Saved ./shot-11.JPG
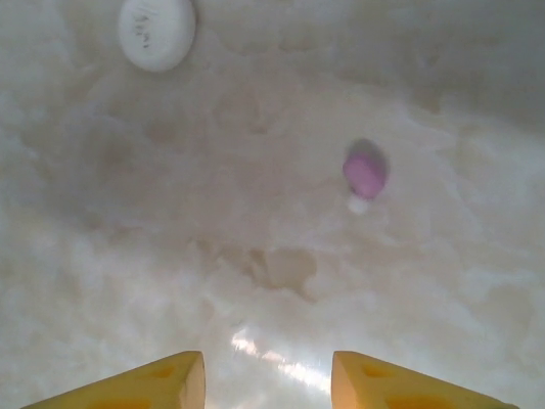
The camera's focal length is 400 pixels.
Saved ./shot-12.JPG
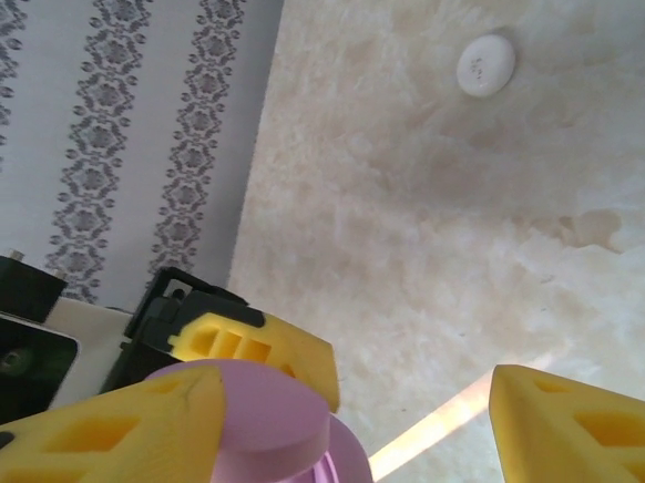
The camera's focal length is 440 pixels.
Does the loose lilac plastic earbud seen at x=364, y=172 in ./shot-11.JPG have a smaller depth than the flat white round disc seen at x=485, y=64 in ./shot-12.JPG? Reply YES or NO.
YES
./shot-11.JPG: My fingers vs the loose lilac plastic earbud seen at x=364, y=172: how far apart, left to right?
Right by 2 inches
